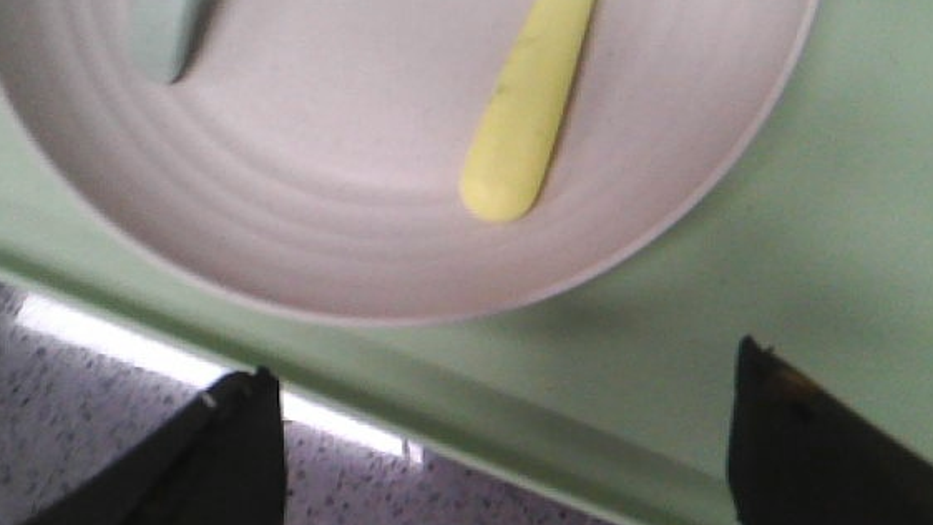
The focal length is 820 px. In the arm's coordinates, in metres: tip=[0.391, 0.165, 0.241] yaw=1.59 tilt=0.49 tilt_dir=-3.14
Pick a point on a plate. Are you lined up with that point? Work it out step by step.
Plate: at (289, 175)
Where the gripper would land: (502, 367)
Offset right in the picture ≈ -0.059 m
Offset up in the picture ≈ 0.055 m
Picture right, in the arm's axes = (cos(yaw), sin(yaw)) = (cos(1.59), sin(1.59)) = (-0.019, 1.000)
Picture up, in the arm's axes = (-sin(yaw), cos(yaw)) = (-1.000, -0.019)
Move = offset right × picture right + offset up × picture up = -0.059 × (-0.019, 1.000) + 0.055 × (-1.000, -0.019) = (-0.054, -0.060) m
Target = tip + move = (0.391, 0.165) + (-0.054, -0.060) = (0.337, 0.105) m
Distance to move = √((-0.054)² + (-0.060)²) = 0.081 m
Lined up (within 0.02 m)? 0.081 ≥ 0.02, so no
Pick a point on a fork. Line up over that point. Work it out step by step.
Fork: at (508, 161)
Where the gripper would land: (502, 367)
Offset right in the picture ≈ 0.004 m
Offset up in the picture ≈ 0.056 m
Picture right, in the arm's axes = (cos(yaw), sin(yaw)) = (cos(1.59), sin(1.59)) = (-0.019, 1.000)
Picture up, in the arm's axes = (-sin(yaw), cos(yaw)) = (-1.000, -0.019)
Move = offset right × picture right + offset up × picture up = 0.004 × (-0.019, 1.000) + 0.056 × (-1.000, -0.019) = (-0.056, 0.003) m
Target = tip + move = (0.391, 0.165) + (-0.056, 0.003) = (0.335, 0.168) m
Distance to move = √((-0.056)² + 0.003²) = 0.056 m
Already lined up (within 0.02 m)? 0.056 ≥ 0.02, so no
